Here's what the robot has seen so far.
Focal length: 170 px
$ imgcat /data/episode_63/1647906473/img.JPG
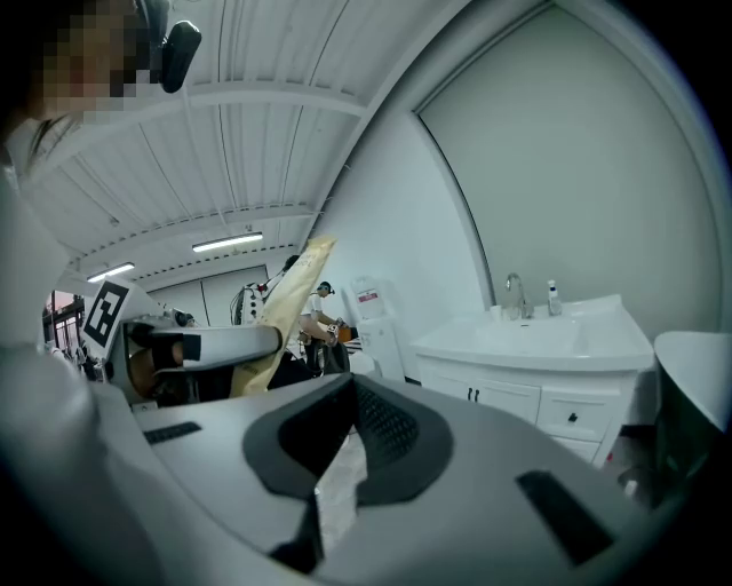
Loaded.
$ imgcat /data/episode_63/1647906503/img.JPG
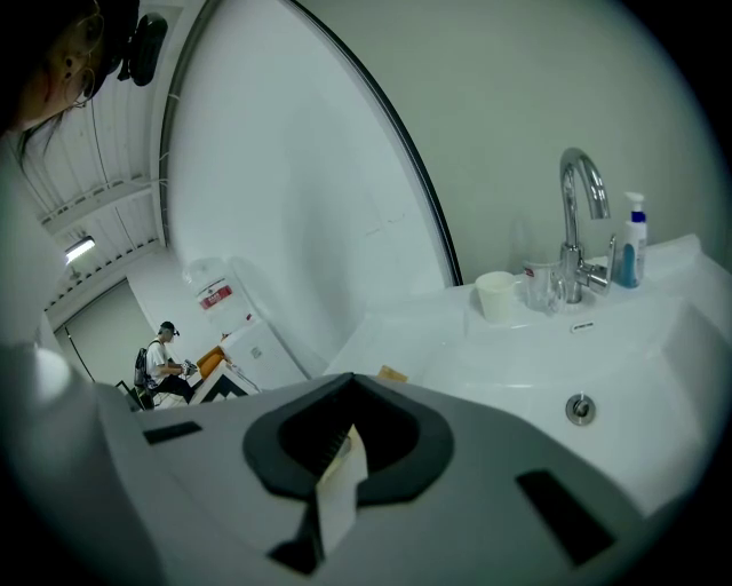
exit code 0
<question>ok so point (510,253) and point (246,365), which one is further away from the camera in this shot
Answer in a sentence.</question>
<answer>Point (246,365) is the more distant one.</answer>
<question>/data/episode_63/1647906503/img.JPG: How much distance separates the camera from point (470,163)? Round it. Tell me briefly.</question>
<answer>0.3 m or so.</answer>
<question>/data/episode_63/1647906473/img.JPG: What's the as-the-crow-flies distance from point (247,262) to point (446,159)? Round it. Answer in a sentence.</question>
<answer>They're about 4.4 m apart.</answer>
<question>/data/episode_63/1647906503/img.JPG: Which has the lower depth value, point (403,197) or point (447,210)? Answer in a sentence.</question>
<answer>Pretty sure it's point (403,197).</answer>
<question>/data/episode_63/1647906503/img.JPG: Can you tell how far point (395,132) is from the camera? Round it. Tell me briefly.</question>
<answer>Approximately 0.3 m.</answer>
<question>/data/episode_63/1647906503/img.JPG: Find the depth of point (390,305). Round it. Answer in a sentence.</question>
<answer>I'd say 0.5 m.</answer>
